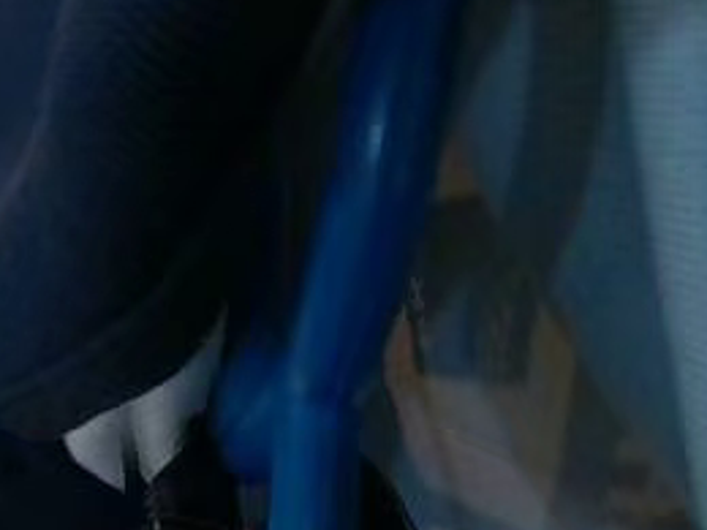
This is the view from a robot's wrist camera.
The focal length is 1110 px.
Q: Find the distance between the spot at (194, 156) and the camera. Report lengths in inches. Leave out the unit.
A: 2.9
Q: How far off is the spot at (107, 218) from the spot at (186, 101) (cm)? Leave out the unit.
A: 1.2
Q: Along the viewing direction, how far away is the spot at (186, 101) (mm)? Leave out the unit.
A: 70
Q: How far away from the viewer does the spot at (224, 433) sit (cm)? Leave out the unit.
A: 8.9
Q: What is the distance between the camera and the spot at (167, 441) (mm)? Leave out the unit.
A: 94
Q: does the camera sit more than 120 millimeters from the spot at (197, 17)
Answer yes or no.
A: no
